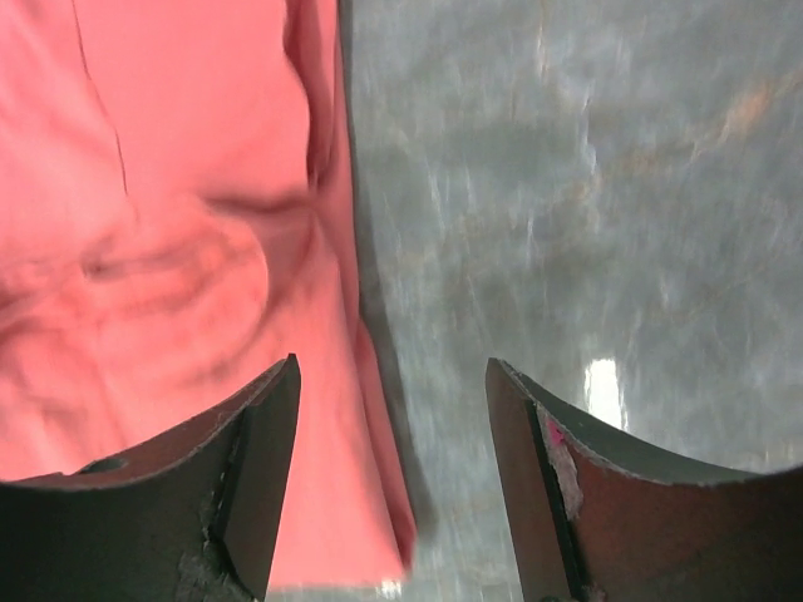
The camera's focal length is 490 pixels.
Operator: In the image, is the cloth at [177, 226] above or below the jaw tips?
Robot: above
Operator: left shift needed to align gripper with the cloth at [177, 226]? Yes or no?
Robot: yes
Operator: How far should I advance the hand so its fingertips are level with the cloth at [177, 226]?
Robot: 4.3 inches
